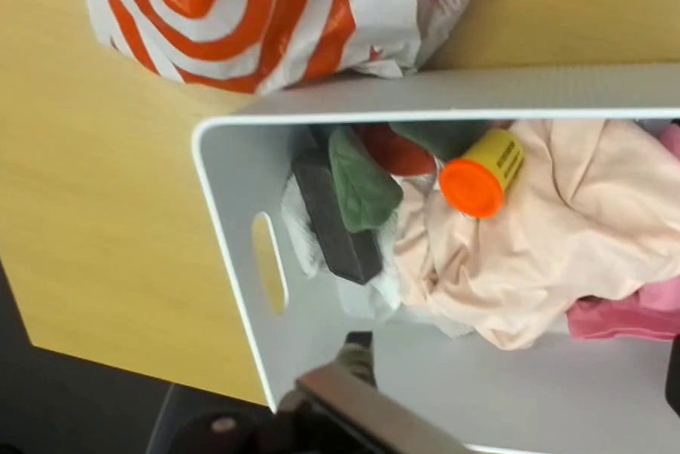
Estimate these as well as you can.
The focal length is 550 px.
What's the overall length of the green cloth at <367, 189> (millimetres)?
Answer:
67 millimetres
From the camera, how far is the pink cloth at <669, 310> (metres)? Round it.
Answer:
0.46 metres
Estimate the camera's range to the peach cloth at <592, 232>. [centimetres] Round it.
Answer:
40 centimetres
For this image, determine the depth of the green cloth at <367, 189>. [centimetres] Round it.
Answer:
40 centimetres
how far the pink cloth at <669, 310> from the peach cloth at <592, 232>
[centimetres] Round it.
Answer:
12 centimetres
